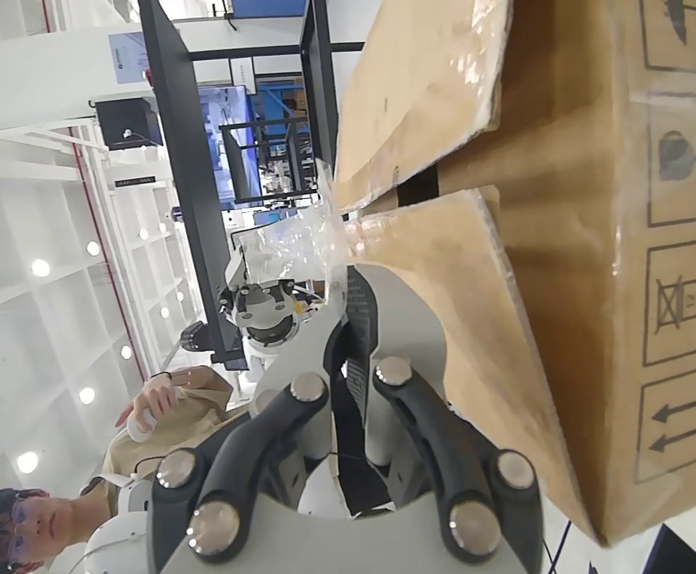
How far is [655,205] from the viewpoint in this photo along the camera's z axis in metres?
0.079

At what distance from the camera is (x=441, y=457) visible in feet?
0.216

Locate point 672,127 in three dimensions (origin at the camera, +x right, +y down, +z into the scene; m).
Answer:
(0.080, -0.039, 0.076)

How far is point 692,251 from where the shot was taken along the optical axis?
0.274ft

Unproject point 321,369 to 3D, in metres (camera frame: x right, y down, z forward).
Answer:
(-0.006, 0.021, 0.091)

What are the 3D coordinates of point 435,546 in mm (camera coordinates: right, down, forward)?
(14, 41, 56)

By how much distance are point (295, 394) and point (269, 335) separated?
15.10 inches

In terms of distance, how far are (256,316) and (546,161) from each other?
0.364 meters

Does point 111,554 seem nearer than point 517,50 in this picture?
No

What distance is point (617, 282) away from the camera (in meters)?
0.083

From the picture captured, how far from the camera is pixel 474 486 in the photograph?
0.061 meters

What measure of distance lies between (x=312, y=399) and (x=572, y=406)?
81 mm

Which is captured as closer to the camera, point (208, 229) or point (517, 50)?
point (517, 50)

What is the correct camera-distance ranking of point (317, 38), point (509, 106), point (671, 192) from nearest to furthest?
point (671, 192), point (509, 106), point (317, 38)

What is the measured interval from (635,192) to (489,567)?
85 mm

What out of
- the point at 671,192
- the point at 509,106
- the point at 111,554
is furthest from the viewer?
the point at 111,554

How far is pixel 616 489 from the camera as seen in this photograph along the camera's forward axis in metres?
0.096

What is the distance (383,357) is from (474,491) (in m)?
0.035

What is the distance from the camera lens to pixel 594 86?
7.7 cm

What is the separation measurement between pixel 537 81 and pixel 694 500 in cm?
14.0

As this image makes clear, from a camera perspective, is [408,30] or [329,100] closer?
[408,30]

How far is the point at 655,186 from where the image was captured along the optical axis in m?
0.078

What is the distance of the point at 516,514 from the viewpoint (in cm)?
6.1
